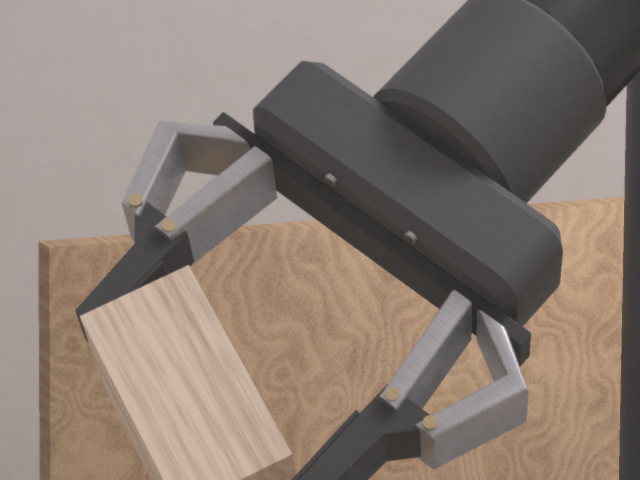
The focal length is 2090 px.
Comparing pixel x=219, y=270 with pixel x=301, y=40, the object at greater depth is pixel x=301, y=40.
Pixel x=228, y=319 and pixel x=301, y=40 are 7.9 ft apart.
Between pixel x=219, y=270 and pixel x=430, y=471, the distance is 0.7 ft.
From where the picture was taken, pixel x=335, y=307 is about 4.4 ft away.
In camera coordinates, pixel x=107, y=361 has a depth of 2.1 ft.
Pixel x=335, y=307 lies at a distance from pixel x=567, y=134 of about 2.2 ft.
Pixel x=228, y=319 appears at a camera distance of 4.3 ft.
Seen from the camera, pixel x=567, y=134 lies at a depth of 2.3 ft.
